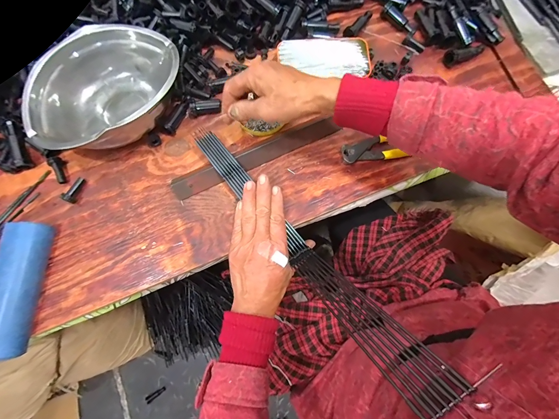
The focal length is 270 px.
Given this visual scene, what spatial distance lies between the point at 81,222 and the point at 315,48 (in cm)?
43.9

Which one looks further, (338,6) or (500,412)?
(338,6)

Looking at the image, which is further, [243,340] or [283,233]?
[283,233]

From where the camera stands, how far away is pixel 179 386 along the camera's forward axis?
0.995 m

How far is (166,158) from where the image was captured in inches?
15.93

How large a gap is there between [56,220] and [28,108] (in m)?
0.155

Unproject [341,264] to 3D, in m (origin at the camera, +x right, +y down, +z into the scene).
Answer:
(0.138, 0.122, 0.596)

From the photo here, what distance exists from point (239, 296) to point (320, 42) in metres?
0.408

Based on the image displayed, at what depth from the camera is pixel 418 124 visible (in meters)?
0.271

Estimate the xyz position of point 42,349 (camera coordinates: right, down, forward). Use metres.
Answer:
(-0.524, 0.310, 0.595)

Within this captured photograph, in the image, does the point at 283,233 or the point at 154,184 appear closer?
the point at 283,233

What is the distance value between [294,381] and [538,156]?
1.405 feet

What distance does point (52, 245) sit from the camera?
1.226 ft

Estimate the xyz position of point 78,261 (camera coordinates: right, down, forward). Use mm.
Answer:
(-273, 71, 366)

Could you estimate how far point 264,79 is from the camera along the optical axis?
0.306m

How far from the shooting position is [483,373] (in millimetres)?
206

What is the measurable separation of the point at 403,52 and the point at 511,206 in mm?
315

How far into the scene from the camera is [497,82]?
1.446 feet

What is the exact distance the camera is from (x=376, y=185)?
39.5cm

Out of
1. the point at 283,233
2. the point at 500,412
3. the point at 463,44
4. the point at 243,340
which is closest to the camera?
the point at 500,412

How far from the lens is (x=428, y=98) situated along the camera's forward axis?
0.856 ft

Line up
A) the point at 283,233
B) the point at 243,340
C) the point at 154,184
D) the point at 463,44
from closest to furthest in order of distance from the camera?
the point at 243,340 → the point at 283,233 → the point at 154,184 → the point at 463,44

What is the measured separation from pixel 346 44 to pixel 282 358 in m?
0.523
